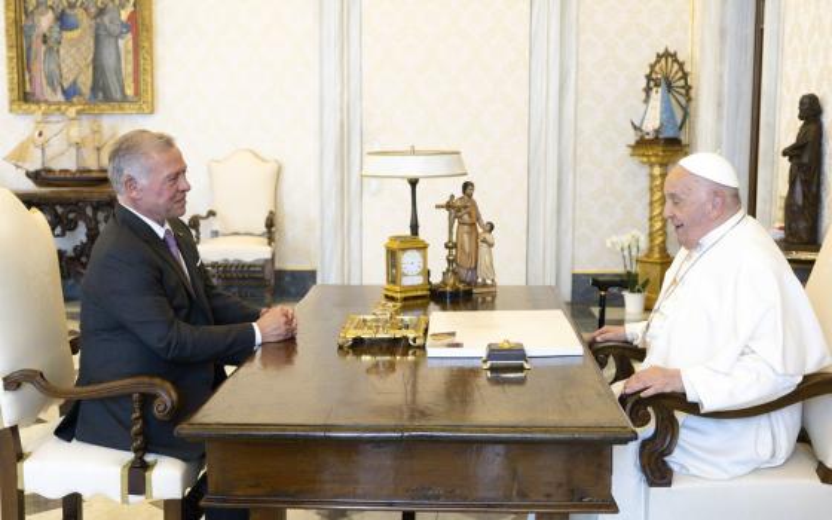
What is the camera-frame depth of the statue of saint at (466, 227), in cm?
408.0
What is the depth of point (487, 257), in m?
4.148
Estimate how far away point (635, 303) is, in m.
8.336
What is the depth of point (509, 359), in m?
2.900
